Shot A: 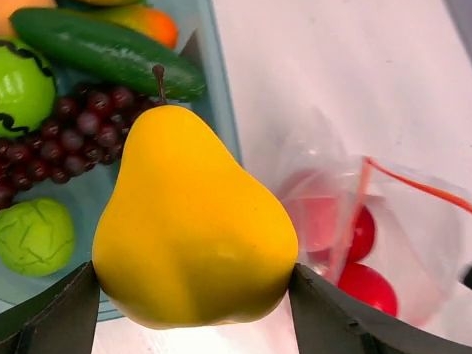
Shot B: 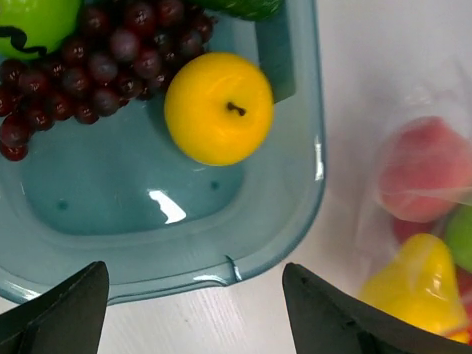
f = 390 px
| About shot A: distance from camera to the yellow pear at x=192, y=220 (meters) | 0.125 |
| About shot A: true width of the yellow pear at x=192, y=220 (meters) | 0.069 |
